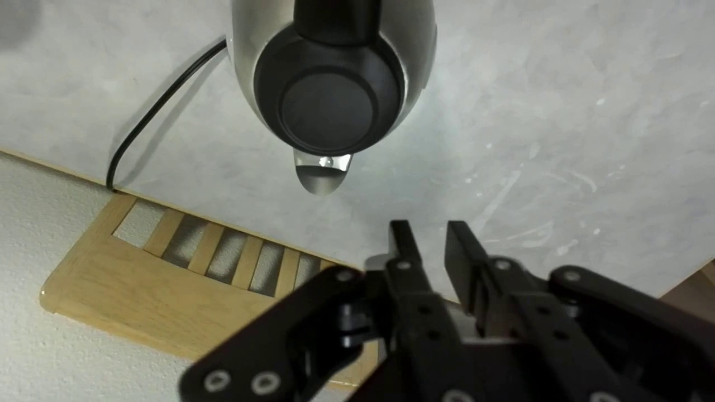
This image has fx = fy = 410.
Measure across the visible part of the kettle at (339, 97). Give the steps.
True span: about 10.3 cm
Opposite edges: (245, 97), (418, 97)
Apparent span = 418 - 245 = 173 px
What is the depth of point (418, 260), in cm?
13.3
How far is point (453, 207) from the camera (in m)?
0.554
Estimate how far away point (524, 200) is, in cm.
54.6
